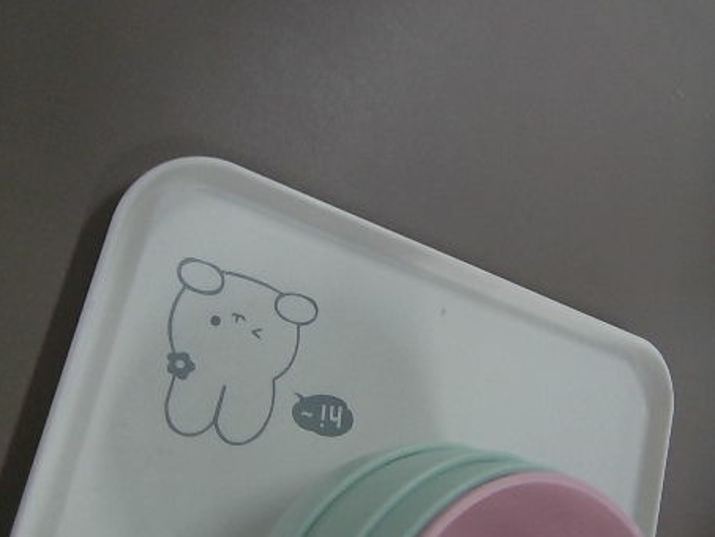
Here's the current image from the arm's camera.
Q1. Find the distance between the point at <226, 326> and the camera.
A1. 282 mm

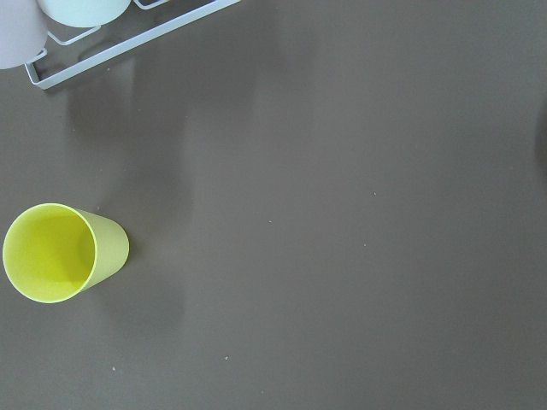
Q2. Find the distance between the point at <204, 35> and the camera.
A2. 389 mm

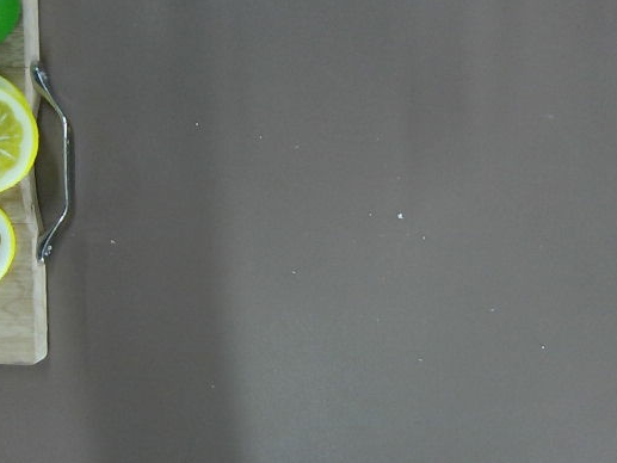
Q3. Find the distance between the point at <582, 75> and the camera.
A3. 330 mm

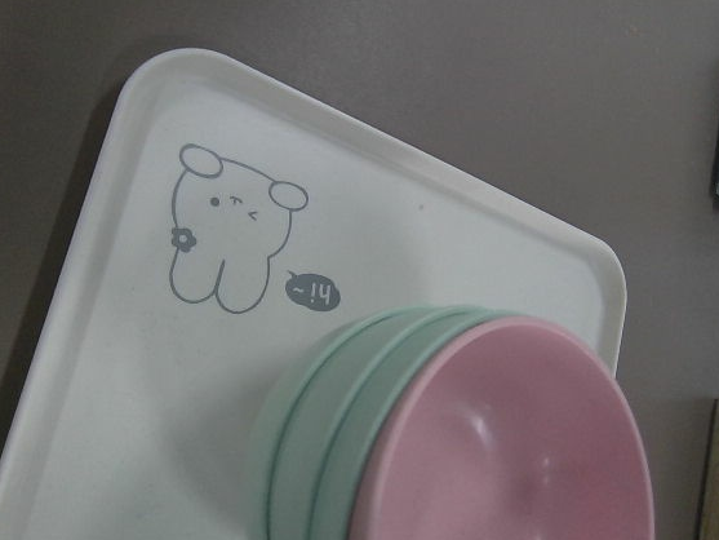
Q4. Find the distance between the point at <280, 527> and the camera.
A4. 180 mm

